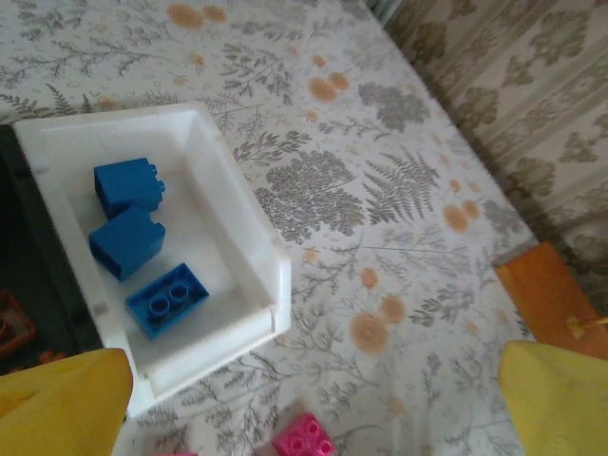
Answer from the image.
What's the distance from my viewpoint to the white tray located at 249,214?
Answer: 26 cm
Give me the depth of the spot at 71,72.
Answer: 33 cm
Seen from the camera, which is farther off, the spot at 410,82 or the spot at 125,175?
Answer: The spot at 410,82
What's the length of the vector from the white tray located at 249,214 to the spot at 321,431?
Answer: 17 cm
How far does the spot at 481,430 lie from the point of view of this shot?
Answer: 35 cm
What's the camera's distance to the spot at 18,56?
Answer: 32 cm
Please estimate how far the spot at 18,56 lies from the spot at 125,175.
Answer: 16 cm
